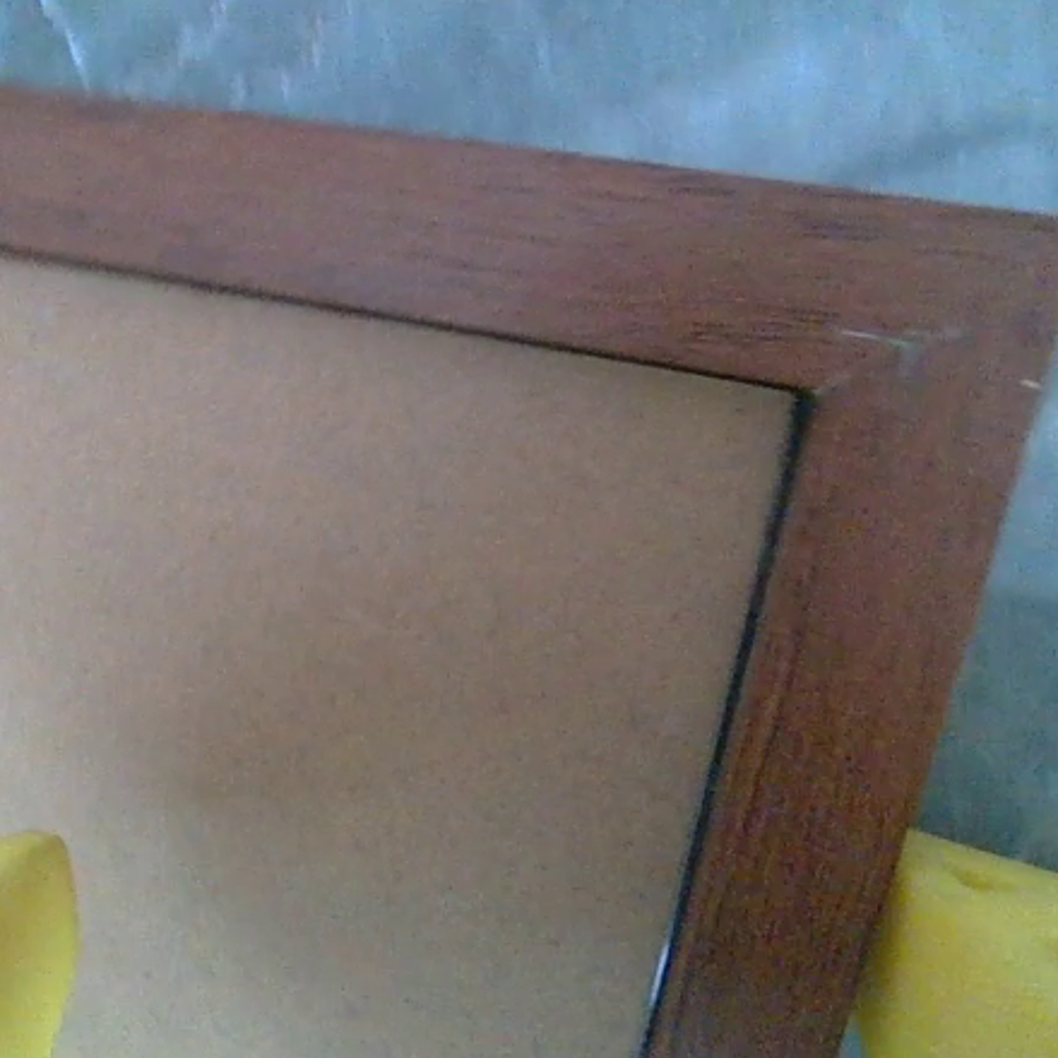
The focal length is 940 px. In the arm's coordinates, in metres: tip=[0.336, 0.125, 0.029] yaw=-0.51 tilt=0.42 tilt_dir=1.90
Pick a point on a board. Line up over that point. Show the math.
Board: pixel (200, 655)
Where the gripper would land: (483, 825)
Gap right in the image ≈ -0.034 m
Gap up in the image ≈ 0.016 m
Image right, in the arm's axes = (cos(yaw), sin(yaw)) = (cos(-0.51), sin(-0.51)) = (0.873, -0.488)
Image up, in the arm's axes = (-sin(yaw), cos(yaw)) = (0.488, 0.873)
Move = gap right * image right + gap up * image up = -0.034 * (0.873, -0.488) + 0.016 * (0.488, 0.873) = (-0.022, 0.031) m
Goal = tip + move = (0.336, 0.125) + (-0.022, 0.031) = (0.314, 0.156) m
Distance to move = sqrt((-0.022)^2 + 0.031^2) = 0.038 m
Lined up before the move (within 0.02 m)? 0.038 >= 0.02, so no
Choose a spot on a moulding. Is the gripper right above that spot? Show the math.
Moulding: pixel (393, 224)
Where the gripper would land: (483, 825)
Gap right in the image ≈ -0.006 m
Gap up in the image ≈ 0.063 m
Image right, in the arm's axes = (cos(yaw), sin(yaw)) = (cos(-0.51), sin(-0.51)) = (0.873, -0.488)
Image up, in the arm's axes = (-sin(yaw), cos(yaw)) = (0.488, 0.873)
Move = gap right * image right + gap up * image up = -0.006 * (0.873, -0.488) + 0.063 * (0.488, 0.873) = (0.026, 0.058) m
Goal = tip + move = (0.336, 0.125) + (0.026, 0.058) = (0.362, 0.183) m
Distance to move = sqrt(0.026^2 + 0.058^2) = 0.064 m
Lined up (within 0.02 m)? 0.064 >= 0.02, so no
